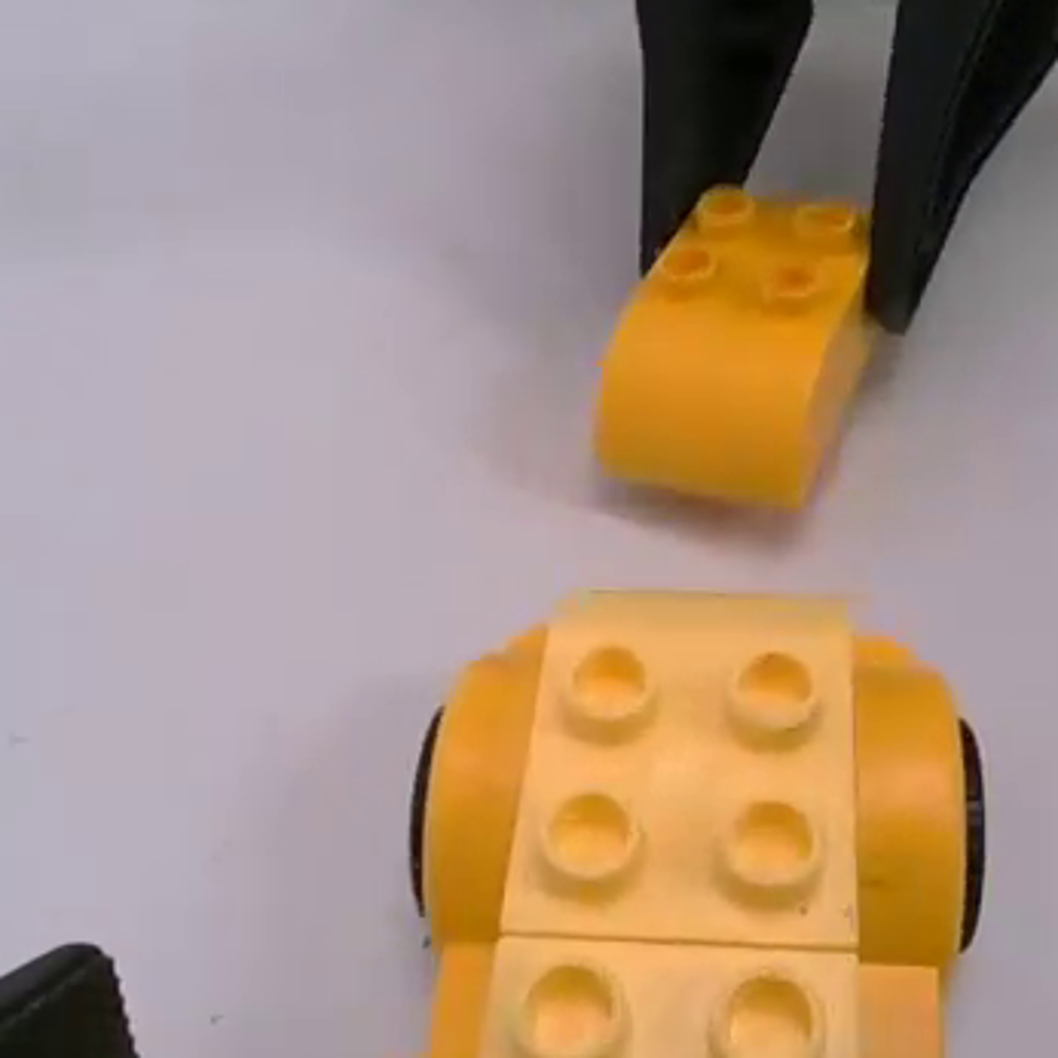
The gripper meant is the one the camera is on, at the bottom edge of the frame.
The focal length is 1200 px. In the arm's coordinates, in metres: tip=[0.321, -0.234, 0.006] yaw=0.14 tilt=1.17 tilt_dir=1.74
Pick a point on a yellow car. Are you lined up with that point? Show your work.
Yellow car: pixel (662, 946)
Going straight down, the gripper lands at: (712, 1026)
Error right in the image: about -0.004 m
Error up in the image: about 0.008 m
Image right, in the arm's axes = (cos(yaw), sin(yaw)) = (cos(0.14), sin(0.14)) = (0.990, 0.140)
Image up, in the arm's axes = (-sin(yaw), cos(yaw)) = (-0.140, 0.990)
Move = error right * image right + error up * image up = -0.004 * (0.990, 0.140) + 0.008 * (-0.140, 0.990) = (-0.005, 0.007) m
Goal = tip + move = (0.321, -0.234) + (-0.005, 0.007) = (0.316, -0.227) m
Distance to move = sqrt((-0.005)^2 + 0.007^2) = 0.009 m
Lined up (within 0.02 m)? 0.009 < 0.02, so yes
